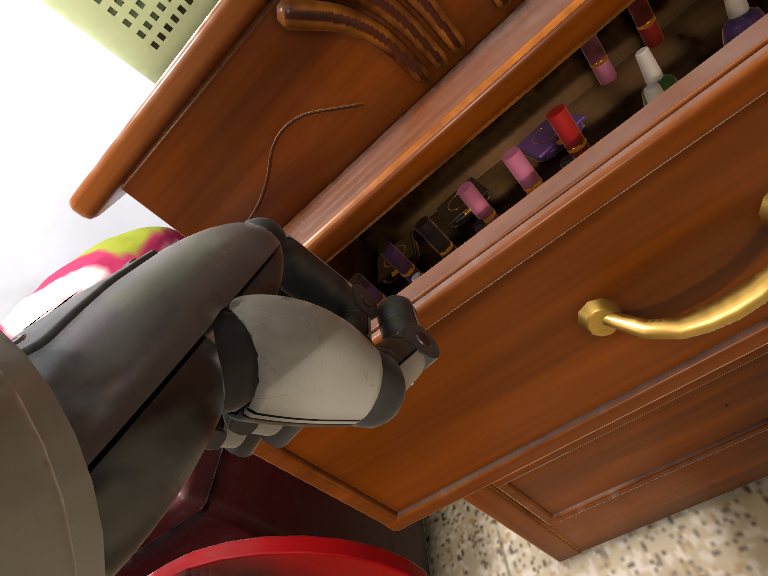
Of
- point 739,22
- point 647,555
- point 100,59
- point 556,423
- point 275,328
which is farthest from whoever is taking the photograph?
point 100,59

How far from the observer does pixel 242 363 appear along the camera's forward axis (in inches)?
2.89

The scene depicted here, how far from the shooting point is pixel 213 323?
0.246 ft

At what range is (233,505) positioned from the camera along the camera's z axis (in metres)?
0.557

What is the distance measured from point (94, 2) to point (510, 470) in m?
0.440

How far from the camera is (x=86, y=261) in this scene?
1.822 feet

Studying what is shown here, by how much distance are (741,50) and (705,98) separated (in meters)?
0.021

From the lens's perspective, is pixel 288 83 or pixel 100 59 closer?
pixel 288 83

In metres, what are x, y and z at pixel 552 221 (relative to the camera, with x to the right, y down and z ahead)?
(0.074, -0.029, 0.186)

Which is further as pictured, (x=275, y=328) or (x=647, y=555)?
(x=647, y=555)

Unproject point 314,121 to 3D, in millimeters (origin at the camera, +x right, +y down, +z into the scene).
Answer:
(-56, -134, 344)

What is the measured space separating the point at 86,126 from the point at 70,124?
2.4 cm

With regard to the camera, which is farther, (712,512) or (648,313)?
(712,512)

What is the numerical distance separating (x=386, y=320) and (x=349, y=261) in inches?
16.93

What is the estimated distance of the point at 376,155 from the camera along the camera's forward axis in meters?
0.326

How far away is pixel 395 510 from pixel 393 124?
30.1 cm

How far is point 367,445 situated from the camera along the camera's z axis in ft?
0.899

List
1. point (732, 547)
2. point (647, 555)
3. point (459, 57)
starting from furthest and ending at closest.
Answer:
point (647, 555), point (732, 547), point (459, 57)

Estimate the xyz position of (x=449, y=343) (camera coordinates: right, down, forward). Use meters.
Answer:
(0.035, 0.030, 0.229)

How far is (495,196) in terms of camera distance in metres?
0.535

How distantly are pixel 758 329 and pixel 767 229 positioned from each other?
2.46 inches

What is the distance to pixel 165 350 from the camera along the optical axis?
6.2 cm

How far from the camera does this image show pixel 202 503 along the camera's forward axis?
1.719 feet
